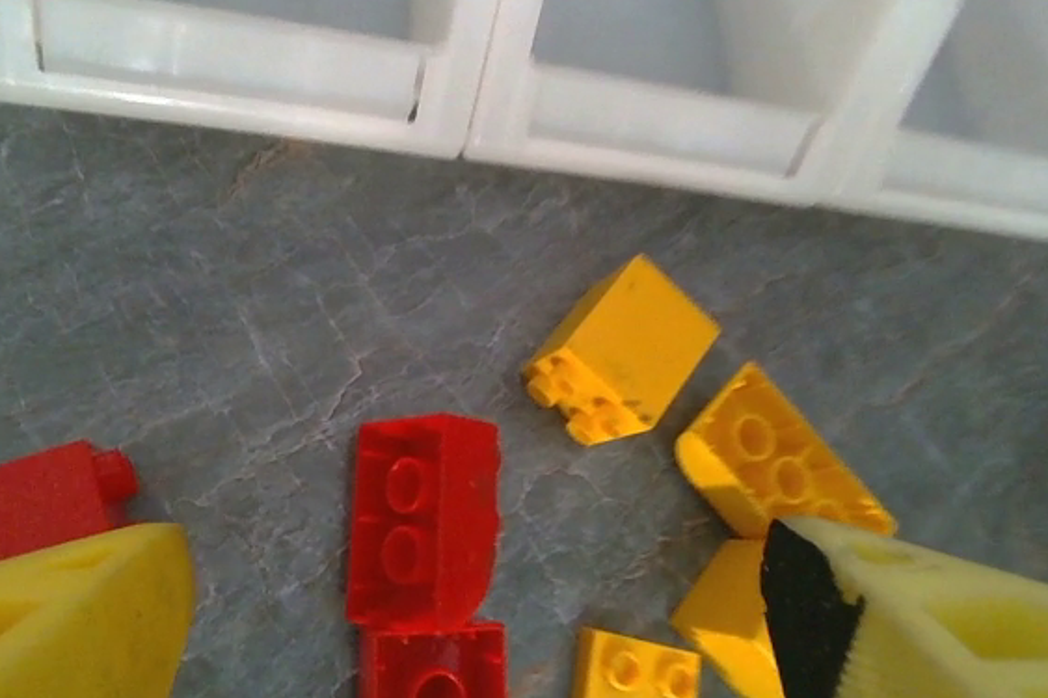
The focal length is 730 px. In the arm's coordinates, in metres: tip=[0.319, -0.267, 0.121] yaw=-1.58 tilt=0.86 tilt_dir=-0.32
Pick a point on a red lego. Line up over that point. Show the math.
Red lego: pixel (419, 518)
Going straight down, the gripper lands at: (344, 559)
Error right in the image ≈ 0.015 m
Error up in the image ≈ 0.009 m
Image right, in the arm's axes = (cos(yaw), sin(yaw)) = (cos(-1.58), sin(-1.58)) = (-0.009, -1.000)
Image up, in the arm's axes = (-sin(yaw), cos(yaw)) = (1.000, -0.009)
Move = error right * image right + error up * image up = 0.015 * (-0.009, -1.000) + 0.009 * (1.000, -0.009) = (0.009, -0.015) m
Target = tip + move = (0.319, -0.267) + (0.009, -0.015) = (0.328, -0.282) m
Length of the move = sqrt(0.009^2 + (-0.015)^2) = 0.017 m
Lined up to begin with (within 0.02 m)? 0.017 < 0.02, so yes
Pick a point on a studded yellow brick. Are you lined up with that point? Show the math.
Studded yellow brick: pixel (782, 455)
Going straight down, the gripper lands at: (344, 559)
Error right in the image ≈ 0.124 m
Error up in the image ≈ 0.027 m
Image right, in the arm's axes = (cos(yaw), sin(yaw)) = (cos(-1.58), sin(-1.58)) = (-0.009, -1.000)
Image up, in the arm's axes = (-sin(yaw), cos(yaw)) = (1.000, -0.009)
Move = error right * image right + error up * image up = 0.124 * (-0.009, -1.000) + 0.027 * (1.000, -0.009) = (0.026, -0.124) m
Target = tip + move = (0.319, -0.267) + (0.026, -0.124) = (0.345, -0.391) m
Length of the move = sqrt(0.026^2 + (-0.124)^2) = 0.127 m
Lined up (within 0.02 m)? 0.127 >= 0.02, so no
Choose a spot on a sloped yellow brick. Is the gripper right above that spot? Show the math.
Sloped yellow brick: pixel (620, 350)
Going straight down, the gripper lands at: (344, 559)
Error right in the image ≈ 0.067 m
Error up in the image ≈ 0.052 m
Image right, in the arm's axes = (cos(yaw), sin(yaw)) = (cos(-1.58), sin(-1.58)) = (-0.009, -1.000)
Image up, in the arm's axes = (-sin(yaw), cos(yaw)) = (1.000, -0.009)
Move = error right * image right + error up * image up = 0.067 * (-0.009, -1.000) + 0.052 * (1.000, -0.009) = (0.051, -0.067) m
Target = tip + move = (0.319, -0.267) + (0.051, -0.067) = (0.370, -0.334) m
Length of the move = sqrt(0.051^2 + (-0.067)^2) = 0.084 m
Lined up (within 0.02 m)? 0.084 >= 0.02, so no
